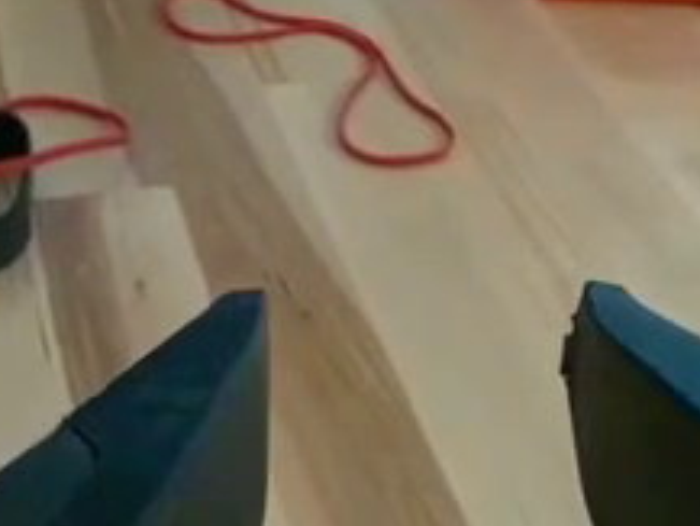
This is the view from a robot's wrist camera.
<question>depth of point (353, 8)
Report lengths in cm.</question>
<answer>43</answer>
<question>What's the range from the camera to point (259, 340), in cm?</question>
<answer>9</answer>
<question>Which is further into the scene, point (1, 395) or point (630, 363)?</question>
<answer>point (1, 395)</answer>
<question>how far away is point (630, 363) from point (1, 395)
Report lengths in cm.</question>
<answer>21</answer>
<question>Give an estimate of the distance between point (259, 340) and point (353, 8). Report lengths in cm.</question>
<answer>35</answer>
<question>Give me the direct distance from point (579, 175) to point (291, 114). Report lengths in cm.</question>
<answer>10</answer>
<question>Please tell me the depth of point (579, 175) as seen from the camera. Report lengths in cm.</question>
<answer>37</answer>
